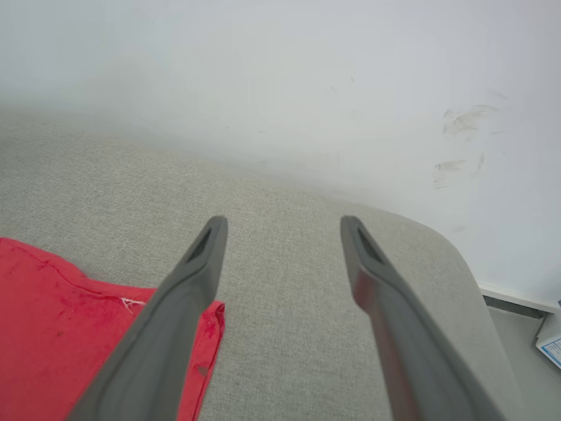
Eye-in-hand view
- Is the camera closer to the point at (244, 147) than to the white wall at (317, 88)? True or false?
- false
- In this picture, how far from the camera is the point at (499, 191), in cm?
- It's roughly 56.6 cm from the lens.
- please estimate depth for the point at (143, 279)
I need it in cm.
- Looks like 25.8 cm.
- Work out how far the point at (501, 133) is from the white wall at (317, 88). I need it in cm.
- My estimate is 33.2 cm.
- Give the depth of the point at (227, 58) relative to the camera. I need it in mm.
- It's about 497 mm away.
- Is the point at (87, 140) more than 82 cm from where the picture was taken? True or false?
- false
